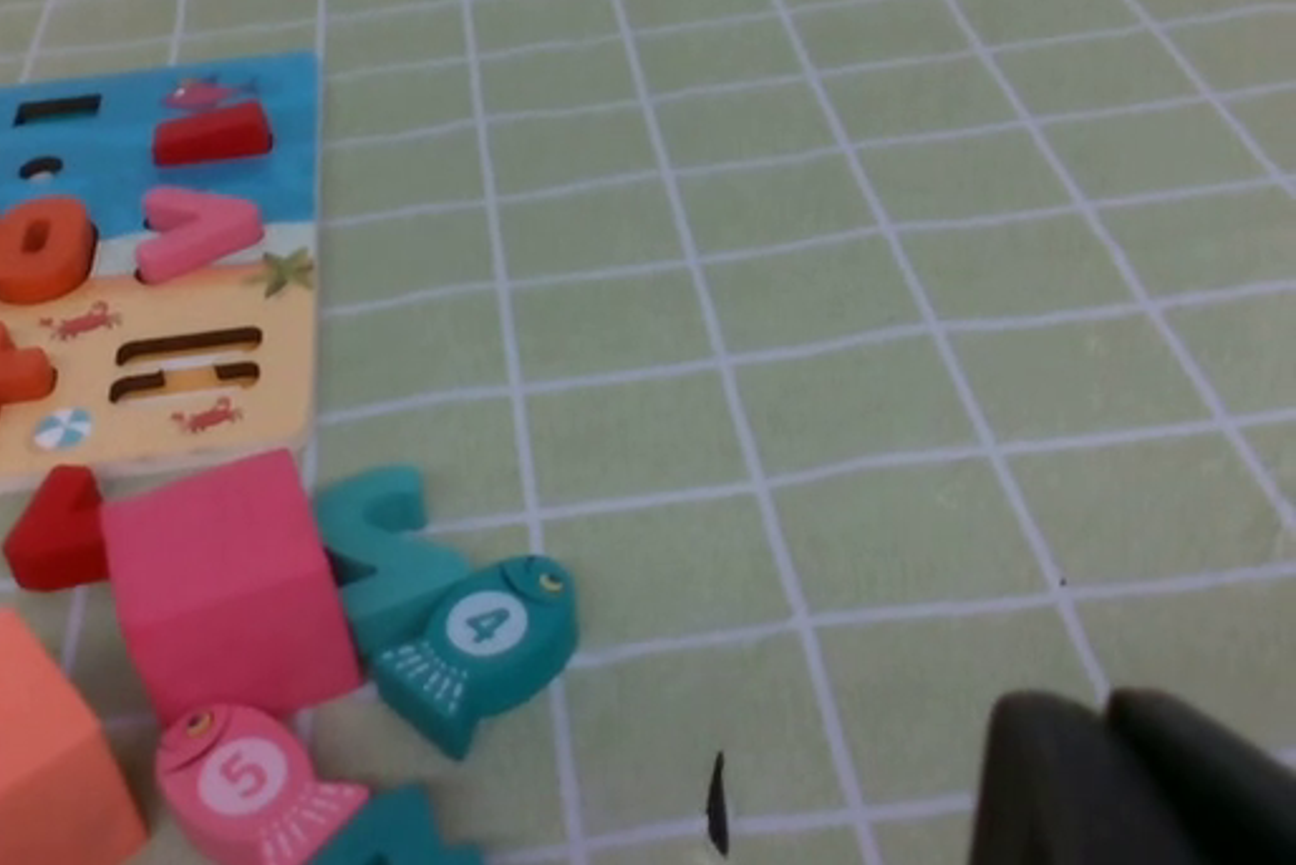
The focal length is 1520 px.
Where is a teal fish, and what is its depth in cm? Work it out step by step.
Position in the image: (497, 639)
Endpoints: (409, 719), (566, 573)
Size in the image = √((566 - 409)² + (719 - 573)²) = 214 px
True size ≈ 3.4 cm
Distance from the camera = focal length × true size / size in the image = 1520 × 3.4 / 214 = 24.1 cm
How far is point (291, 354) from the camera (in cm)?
30.0
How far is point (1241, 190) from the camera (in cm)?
31.0
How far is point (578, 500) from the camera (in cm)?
26.2
